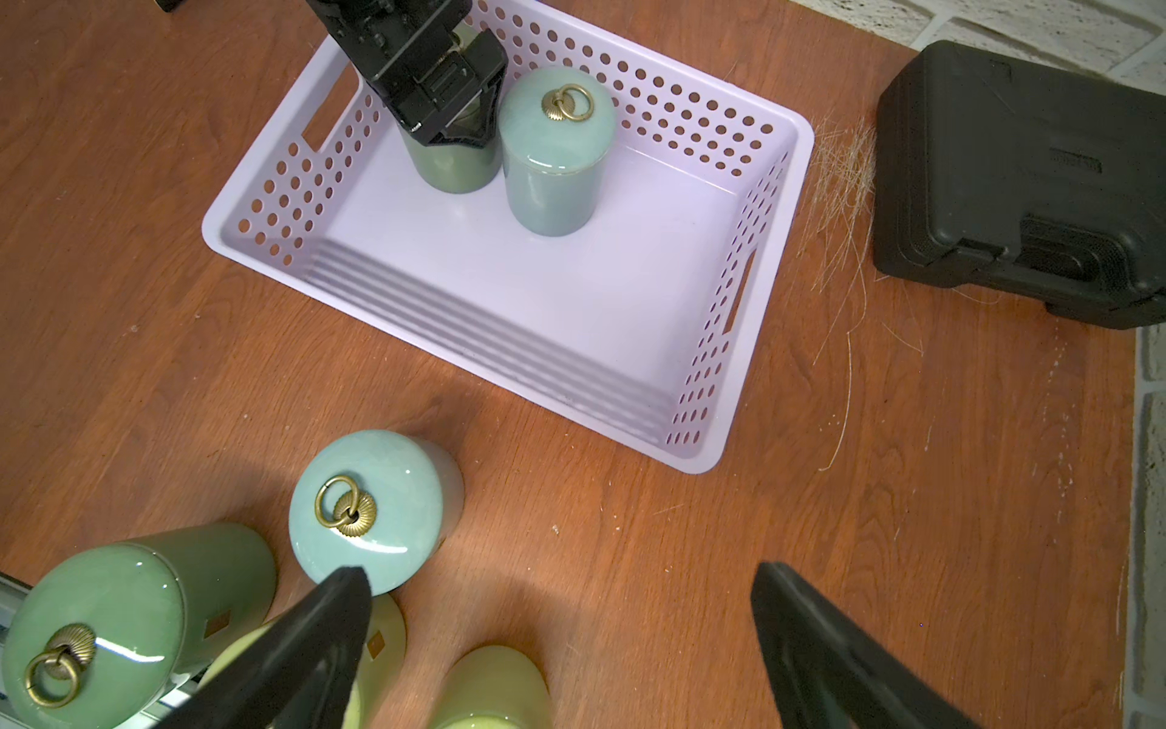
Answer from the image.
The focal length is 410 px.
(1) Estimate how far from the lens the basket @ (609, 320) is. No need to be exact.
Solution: 34 centimeters.
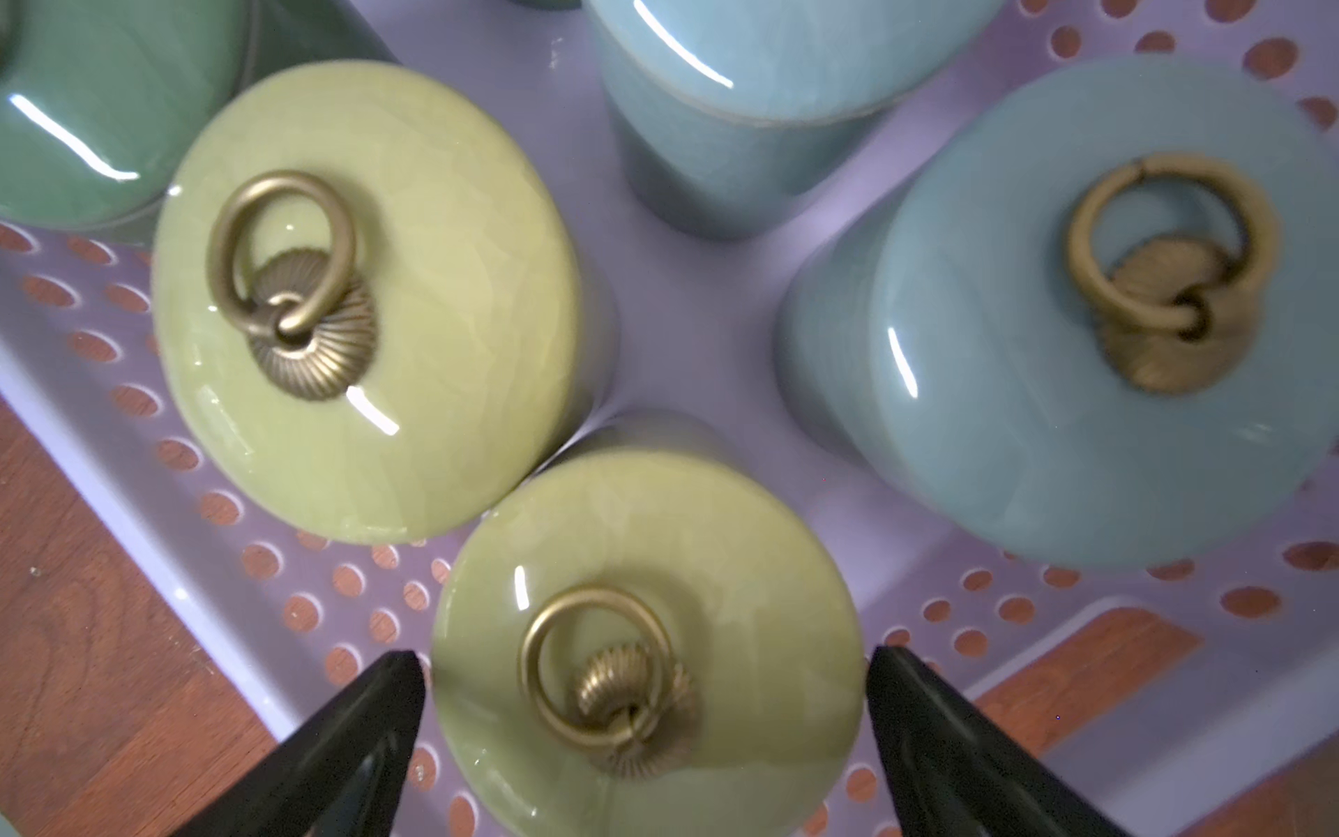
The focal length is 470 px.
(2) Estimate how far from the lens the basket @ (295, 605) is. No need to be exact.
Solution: 11 centimeters.
